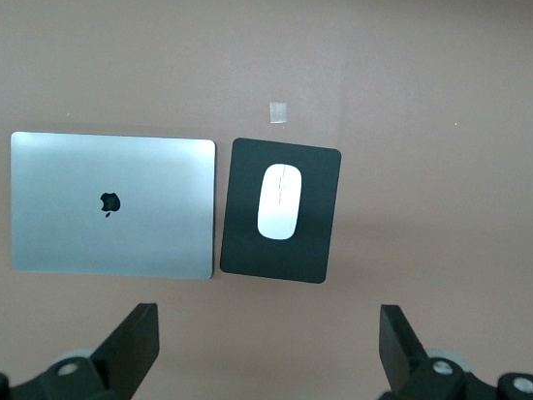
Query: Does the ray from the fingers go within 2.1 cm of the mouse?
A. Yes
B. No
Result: A.
